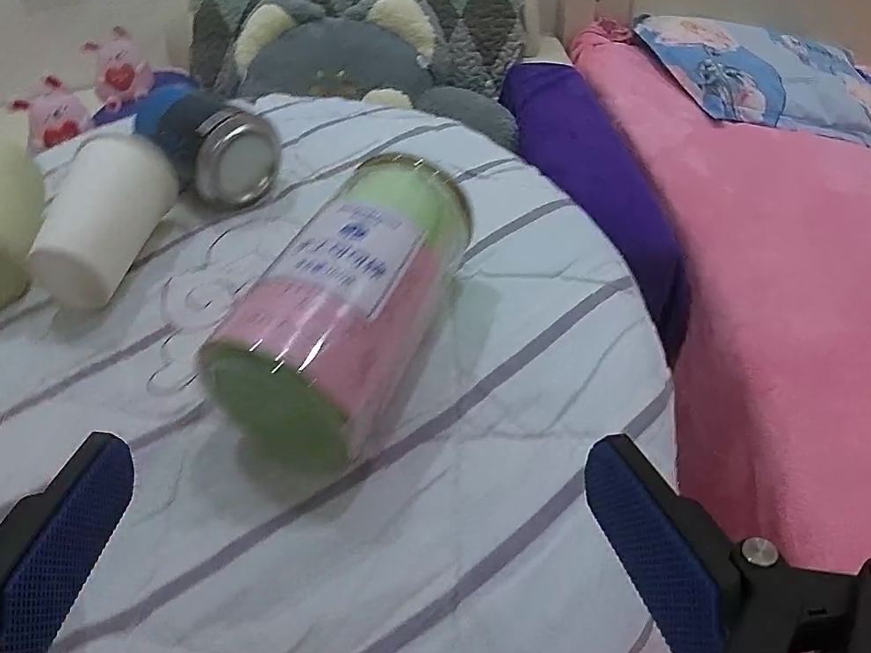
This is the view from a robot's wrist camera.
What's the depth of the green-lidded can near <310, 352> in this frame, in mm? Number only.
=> 165
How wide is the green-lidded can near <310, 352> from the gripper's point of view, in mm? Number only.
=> 61
